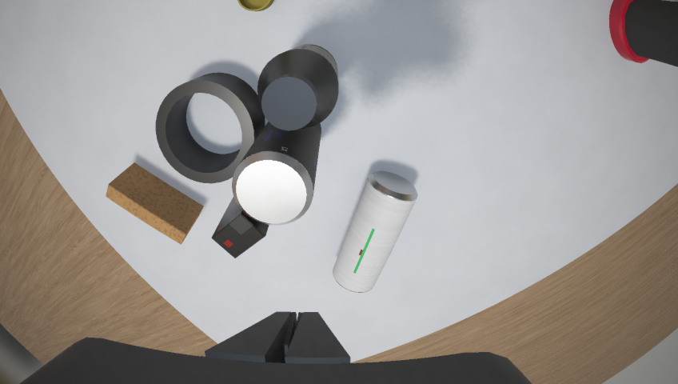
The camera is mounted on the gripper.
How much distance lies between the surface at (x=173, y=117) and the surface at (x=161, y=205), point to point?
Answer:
10 cm
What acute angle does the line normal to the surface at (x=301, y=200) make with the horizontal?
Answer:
89°
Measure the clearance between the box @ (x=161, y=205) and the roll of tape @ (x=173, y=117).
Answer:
6 cm
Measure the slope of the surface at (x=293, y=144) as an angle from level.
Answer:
90°
